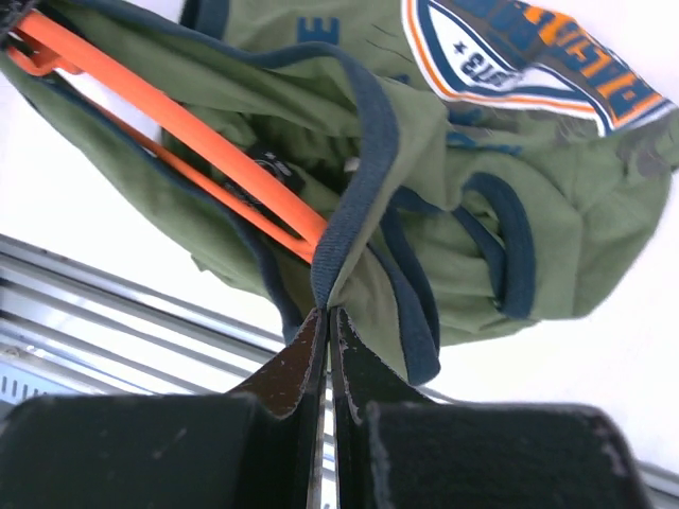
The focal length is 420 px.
**Question:** Point [564, 50] or point [526, 303], which one's closer?
**Answer:** Point [564, 50].

**Question:** I'd like the distance from the camera to point [175, 218]. Measure in cm.
**Answer:** 24.7 centimeters.

**Question:** I need to know: is point [428, 141] nearer the camera than point [475, 67] is?
**Answer:** Yes.

**Question:** Please report the distance between the lens and point [604, 367]. Measure in cm.
**Answer:** 30.2 centimeters.

**Question:** How far off is point [48, 23] from whoever took this picture (cm)?
**Answer:** 16.3 centimeters.

